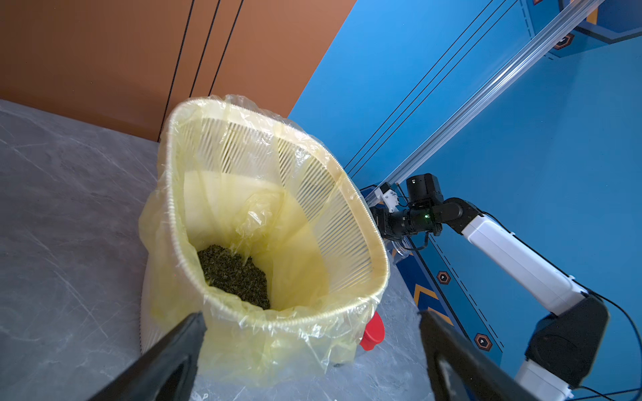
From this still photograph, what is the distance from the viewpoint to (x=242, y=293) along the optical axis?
1.352 ft

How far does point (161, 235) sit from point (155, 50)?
0.477 m

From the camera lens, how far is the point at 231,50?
484 mm

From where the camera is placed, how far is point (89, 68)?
0.430 m

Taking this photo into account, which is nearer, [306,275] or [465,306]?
[306,275]

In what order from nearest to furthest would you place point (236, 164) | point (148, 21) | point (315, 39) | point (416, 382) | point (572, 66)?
point (236, 164) < point (148, 21) < point (315, 39) < point (416, 382) < point (572, 66)

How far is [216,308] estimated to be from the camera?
0.128m

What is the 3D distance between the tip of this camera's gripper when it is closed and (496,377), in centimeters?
6.1

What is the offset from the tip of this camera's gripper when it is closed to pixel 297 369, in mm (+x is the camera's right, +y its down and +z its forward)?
(-11, 61, 59)

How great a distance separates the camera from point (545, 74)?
2.243 ft

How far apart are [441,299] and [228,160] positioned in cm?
85.1

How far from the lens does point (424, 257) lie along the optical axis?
880mm

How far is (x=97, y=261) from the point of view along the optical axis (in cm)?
35.0

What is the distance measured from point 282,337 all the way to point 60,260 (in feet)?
1.294

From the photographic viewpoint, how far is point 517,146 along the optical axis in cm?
70.9

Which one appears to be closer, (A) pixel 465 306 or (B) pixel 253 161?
(B) pixel 253 161

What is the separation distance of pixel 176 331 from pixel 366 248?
253 mm

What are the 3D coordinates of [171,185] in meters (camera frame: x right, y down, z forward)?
(-0.099, -0.007, 0.156)

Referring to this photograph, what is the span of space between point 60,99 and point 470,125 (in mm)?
1147

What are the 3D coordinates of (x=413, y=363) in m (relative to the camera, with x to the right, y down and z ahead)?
(0.272, 0.426, 0.609)

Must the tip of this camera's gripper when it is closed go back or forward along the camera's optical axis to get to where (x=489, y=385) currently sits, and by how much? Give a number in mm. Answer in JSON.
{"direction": "back", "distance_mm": 36}

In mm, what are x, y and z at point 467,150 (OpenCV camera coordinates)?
(559, -160, 817)

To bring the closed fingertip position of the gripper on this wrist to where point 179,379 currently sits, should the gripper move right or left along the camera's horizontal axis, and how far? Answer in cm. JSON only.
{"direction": "left", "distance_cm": 4.8}

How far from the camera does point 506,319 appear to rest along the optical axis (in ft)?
2.183

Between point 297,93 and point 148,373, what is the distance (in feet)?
2.011

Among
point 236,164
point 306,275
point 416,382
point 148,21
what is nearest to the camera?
point 236,164

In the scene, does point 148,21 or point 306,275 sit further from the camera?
point 148,21
